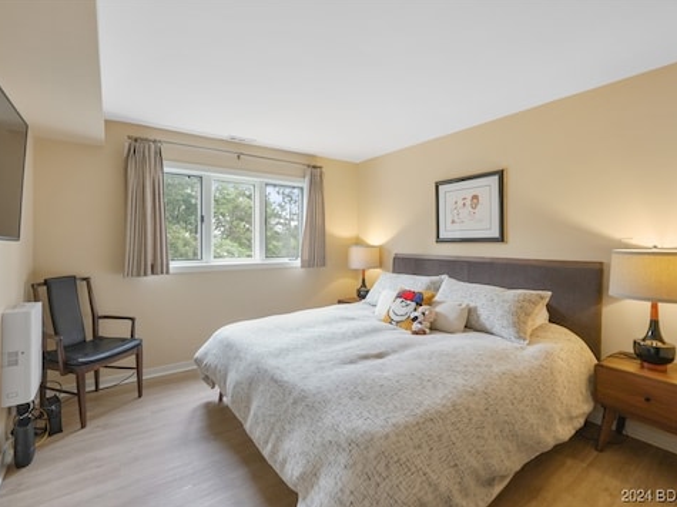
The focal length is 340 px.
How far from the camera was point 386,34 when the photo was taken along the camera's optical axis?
1842mm

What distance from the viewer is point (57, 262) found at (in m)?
2.90

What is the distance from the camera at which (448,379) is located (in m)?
1.66

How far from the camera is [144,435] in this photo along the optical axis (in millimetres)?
2274

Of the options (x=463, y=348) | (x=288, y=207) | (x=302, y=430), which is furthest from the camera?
(x=288, y=207)

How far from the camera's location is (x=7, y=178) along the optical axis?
1615 millimetres

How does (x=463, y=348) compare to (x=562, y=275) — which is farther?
(x=562, y=275)

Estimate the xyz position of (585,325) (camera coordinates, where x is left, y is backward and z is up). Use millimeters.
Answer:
(-1768, -2453, -517)

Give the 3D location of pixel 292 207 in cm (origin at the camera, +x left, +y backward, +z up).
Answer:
(57, -423, 58)

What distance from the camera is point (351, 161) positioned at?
458cm

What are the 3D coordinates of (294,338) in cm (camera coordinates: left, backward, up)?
(30, -229, -57)

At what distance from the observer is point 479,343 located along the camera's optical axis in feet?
7.15

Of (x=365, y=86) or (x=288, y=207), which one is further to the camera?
(x=288, y=207)

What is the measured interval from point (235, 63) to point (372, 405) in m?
2.10

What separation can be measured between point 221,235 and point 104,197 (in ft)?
3.65

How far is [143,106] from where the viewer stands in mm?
2761

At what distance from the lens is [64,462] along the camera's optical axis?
6.50 feet

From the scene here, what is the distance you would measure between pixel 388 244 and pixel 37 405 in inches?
137

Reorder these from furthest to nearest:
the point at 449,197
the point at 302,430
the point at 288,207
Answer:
the point at 288,207, the point at 449,197, the point at 302,430

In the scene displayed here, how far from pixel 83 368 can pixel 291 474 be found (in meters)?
1.81

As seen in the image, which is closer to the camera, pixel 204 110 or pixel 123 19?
pixel 123 19

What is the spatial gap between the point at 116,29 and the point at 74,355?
2144mm

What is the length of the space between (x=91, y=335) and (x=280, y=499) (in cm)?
236
